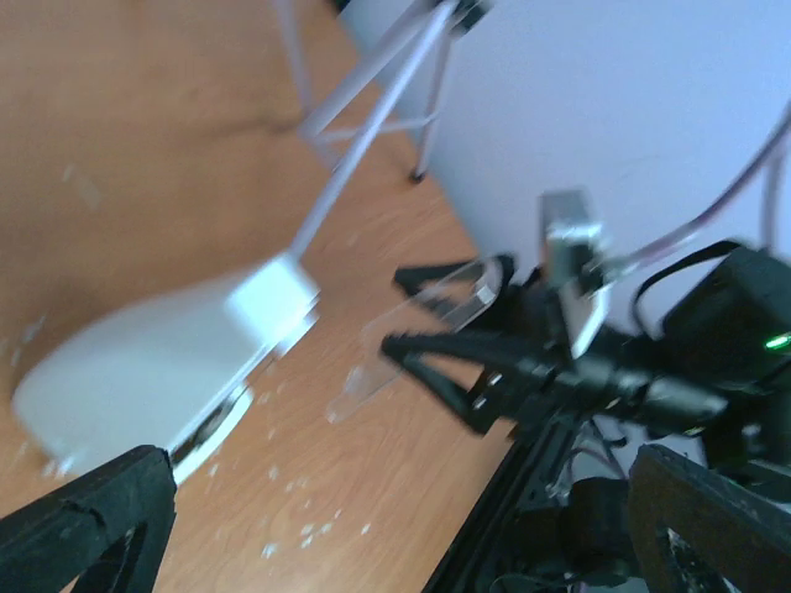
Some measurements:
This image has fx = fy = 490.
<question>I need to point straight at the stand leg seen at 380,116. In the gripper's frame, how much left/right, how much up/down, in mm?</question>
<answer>14 mm left, then 42 mm up</answer>
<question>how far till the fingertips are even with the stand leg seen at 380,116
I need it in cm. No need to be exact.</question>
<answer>approx. 33 cm</answer>
